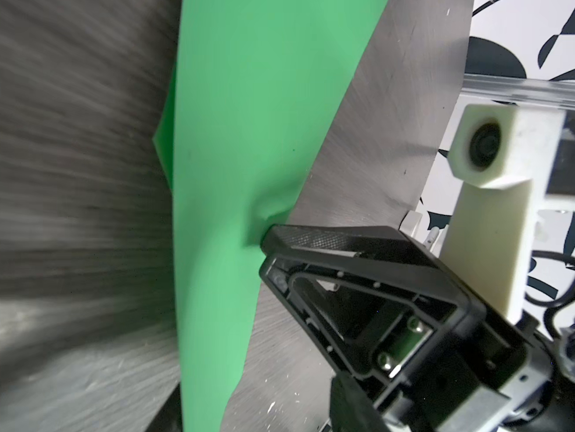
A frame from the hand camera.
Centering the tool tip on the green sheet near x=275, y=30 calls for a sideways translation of 5 mm to the right.
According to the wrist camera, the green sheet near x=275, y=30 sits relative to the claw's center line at 97 mm up.
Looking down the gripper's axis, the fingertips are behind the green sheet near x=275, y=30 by 52 mm.
